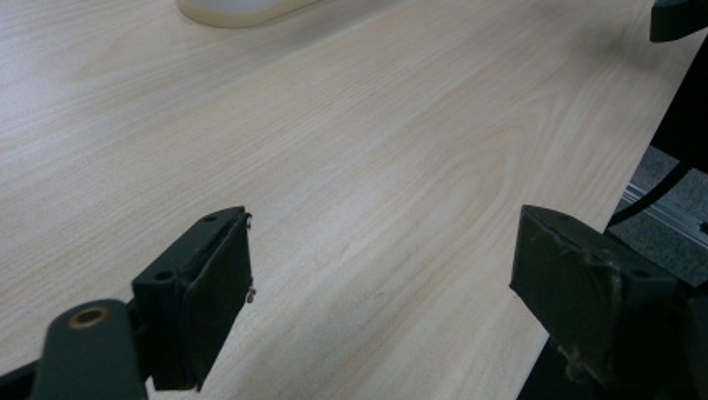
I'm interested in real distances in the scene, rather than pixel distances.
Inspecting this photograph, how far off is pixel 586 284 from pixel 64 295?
14.5 centimetres

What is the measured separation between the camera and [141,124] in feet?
0.539

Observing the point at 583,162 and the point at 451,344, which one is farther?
the point at 583,162

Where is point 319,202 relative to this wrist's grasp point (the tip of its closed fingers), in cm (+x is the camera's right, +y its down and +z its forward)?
(-2.4, -0.5, 4.1)

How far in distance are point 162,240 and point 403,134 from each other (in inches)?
4.79

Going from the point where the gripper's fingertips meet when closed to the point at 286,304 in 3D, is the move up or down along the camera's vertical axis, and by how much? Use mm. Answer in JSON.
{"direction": "down", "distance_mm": 30}

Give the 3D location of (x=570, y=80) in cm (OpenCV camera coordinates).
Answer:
(15.4, -8.4, 25.3)

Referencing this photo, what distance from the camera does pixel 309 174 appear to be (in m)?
0.162

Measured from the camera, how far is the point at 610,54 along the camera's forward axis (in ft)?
0.948

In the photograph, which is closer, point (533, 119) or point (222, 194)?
point (222, 194)

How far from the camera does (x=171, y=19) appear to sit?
219 mm

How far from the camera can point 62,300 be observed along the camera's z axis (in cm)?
11.4

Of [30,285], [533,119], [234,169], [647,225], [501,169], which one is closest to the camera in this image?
[30,285]

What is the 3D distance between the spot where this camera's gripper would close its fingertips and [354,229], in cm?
3.8

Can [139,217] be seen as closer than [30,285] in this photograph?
No

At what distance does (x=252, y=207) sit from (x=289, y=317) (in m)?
0.048

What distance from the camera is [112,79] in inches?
7.07

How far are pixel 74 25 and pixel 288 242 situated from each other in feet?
0.601

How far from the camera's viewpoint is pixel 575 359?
70 millimetres

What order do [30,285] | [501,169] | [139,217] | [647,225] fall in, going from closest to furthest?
[30,285]
[139,217]
[501,169]
[647,225]

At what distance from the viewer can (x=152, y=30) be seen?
0.209 metres

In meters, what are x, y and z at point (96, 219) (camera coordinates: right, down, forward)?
(-0.095, 0.007, 0.133)

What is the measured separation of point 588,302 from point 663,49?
0.363 m

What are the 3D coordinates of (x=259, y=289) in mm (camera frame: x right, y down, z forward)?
(-32, 32, 127)

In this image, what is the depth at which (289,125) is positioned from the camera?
0.179m

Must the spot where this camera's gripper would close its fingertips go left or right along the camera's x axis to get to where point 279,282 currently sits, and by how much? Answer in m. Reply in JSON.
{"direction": "left", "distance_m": 0.037}
